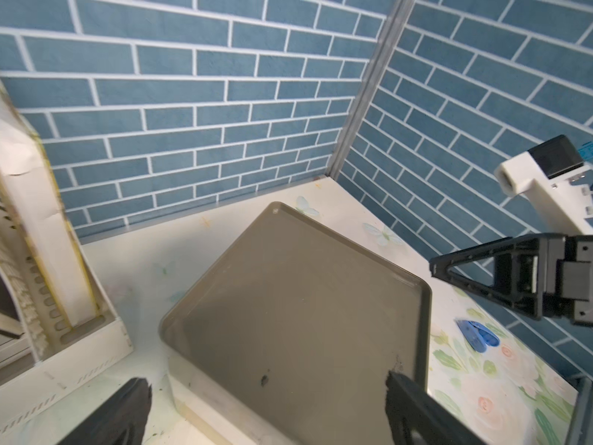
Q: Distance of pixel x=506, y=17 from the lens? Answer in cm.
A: 52.6cm
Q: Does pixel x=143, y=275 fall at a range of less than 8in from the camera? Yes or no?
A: No
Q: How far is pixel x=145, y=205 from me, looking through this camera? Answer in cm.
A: 49.2cm
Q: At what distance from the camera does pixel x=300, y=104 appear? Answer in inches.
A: 24.0in
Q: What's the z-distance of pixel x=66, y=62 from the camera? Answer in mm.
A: 296mm
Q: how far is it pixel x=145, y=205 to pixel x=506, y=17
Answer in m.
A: 0.761m
